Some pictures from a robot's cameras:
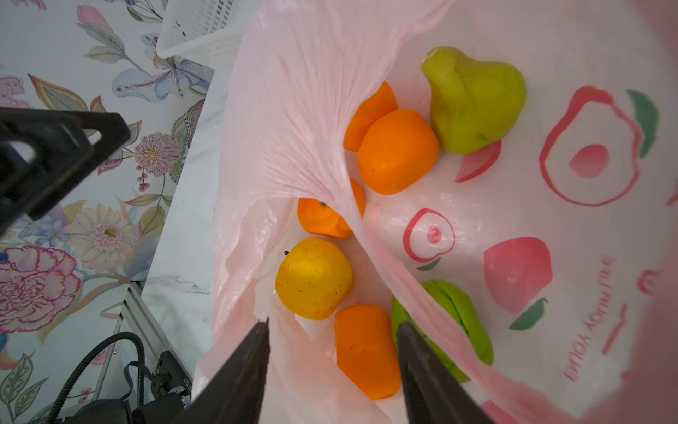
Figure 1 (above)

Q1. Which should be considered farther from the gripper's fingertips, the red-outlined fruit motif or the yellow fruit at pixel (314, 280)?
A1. red-outlined fruit motif

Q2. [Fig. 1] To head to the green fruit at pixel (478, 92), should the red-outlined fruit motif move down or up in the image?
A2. up

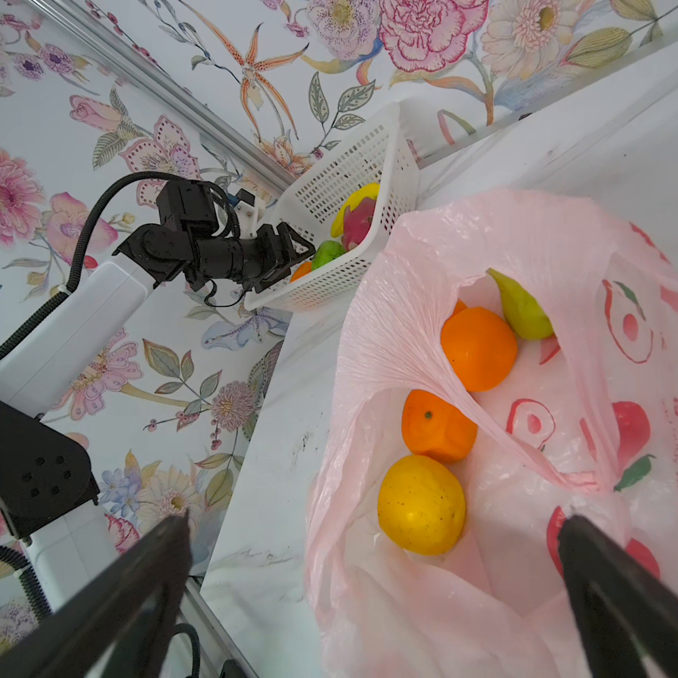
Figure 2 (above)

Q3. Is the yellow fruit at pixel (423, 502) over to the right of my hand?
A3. Yes

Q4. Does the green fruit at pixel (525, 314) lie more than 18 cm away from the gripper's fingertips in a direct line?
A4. Yes

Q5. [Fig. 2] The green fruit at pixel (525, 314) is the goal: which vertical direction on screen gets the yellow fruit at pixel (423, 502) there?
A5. up

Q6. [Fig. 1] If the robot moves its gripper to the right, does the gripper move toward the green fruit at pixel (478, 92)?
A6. Yes

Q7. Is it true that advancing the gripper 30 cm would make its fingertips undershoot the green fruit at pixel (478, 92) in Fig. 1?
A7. No

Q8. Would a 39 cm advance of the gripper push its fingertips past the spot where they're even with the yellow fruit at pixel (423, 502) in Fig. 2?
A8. Yes

